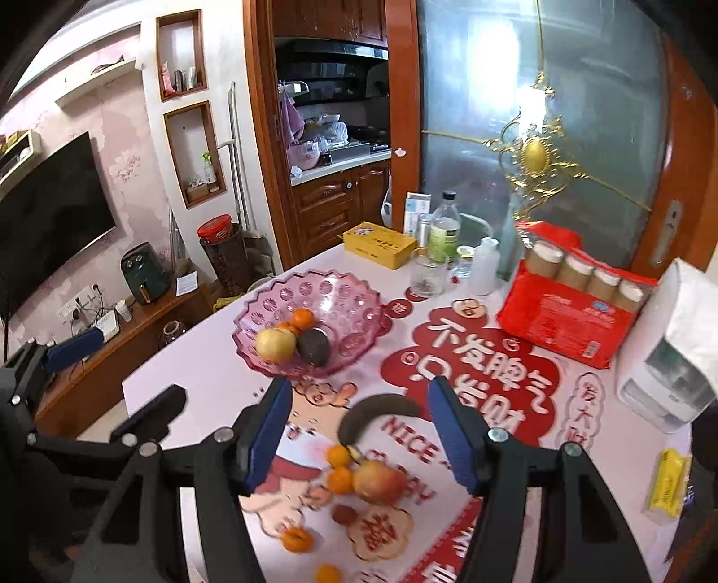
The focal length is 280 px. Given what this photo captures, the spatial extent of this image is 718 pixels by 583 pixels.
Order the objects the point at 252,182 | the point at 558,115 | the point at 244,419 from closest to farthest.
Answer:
the point at 244,419 → the point at 558,115 → the point at 252,182

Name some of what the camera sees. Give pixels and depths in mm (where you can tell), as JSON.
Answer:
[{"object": "apple", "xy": [378, 482], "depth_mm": 274}, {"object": "yellow packet", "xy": [668, 486]}, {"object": "small reddish fruit", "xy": [344, 513], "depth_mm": 276}, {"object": "blackened banana", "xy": [377, 411], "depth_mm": 387}, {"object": "dark avocado", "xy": [313, 346], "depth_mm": 440}, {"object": "white appliance", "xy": [668, 363]}]

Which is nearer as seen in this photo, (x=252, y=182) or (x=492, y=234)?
(x=492, y=234)

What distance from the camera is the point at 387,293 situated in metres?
0.617

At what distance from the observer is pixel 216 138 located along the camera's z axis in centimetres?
122.6

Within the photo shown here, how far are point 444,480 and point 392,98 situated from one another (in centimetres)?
83.5

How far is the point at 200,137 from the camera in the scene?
120.6 cm

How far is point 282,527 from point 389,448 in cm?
19.6

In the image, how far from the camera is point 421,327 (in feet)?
1.753

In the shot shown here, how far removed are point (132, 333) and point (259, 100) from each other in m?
1.321

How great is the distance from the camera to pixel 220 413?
1.327ft

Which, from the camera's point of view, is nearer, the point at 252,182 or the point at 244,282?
the point at 252,182

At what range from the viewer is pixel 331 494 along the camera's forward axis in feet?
1.022

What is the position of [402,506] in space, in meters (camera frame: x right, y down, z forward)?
(0.057, 0.265, 0.294)

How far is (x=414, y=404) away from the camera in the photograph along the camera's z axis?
0.393 metres

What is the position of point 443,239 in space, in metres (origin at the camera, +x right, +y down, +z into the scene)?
(0.197, -0.164, 0.611)

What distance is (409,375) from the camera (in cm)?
45.5

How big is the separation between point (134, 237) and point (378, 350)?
1.624m
